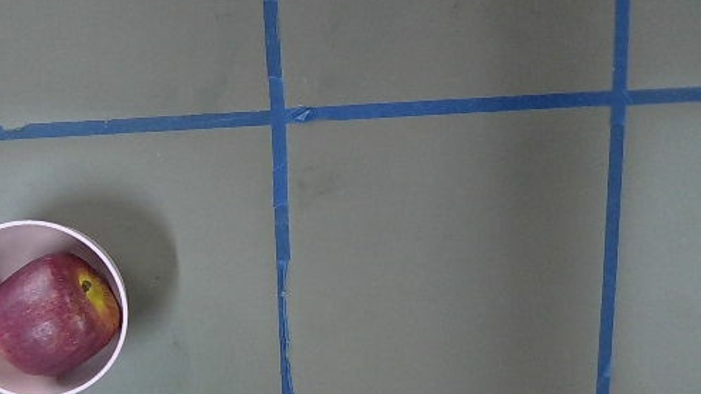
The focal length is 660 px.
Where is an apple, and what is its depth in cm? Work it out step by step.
Location: (53, 313)
Endpoints: (18, 269), (83, 360)
Size in pixels = √((83 - 18)² + (360 - 269)²) = 112 px
Real size ≈ 7.3 cm
Depth = focal length · real size / size in pixels = 660 · 7.3 / 112 = 43.0 cm
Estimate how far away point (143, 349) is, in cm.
48.4
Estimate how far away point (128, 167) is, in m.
0.457
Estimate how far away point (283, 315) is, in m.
0.478
